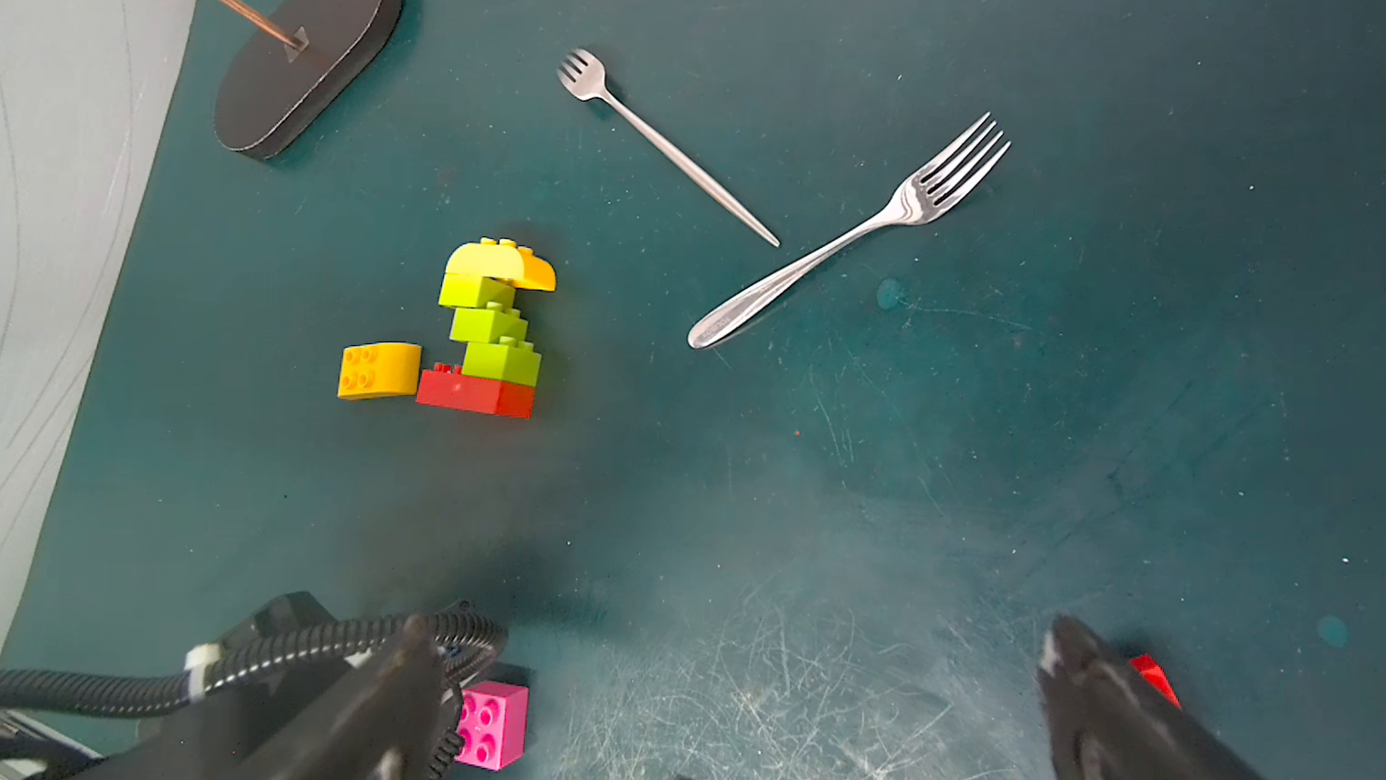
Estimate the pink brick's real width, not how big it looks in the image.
Roughly 3.5 centimeters.
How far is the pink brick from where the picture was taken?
Around 32.2 centimeters.
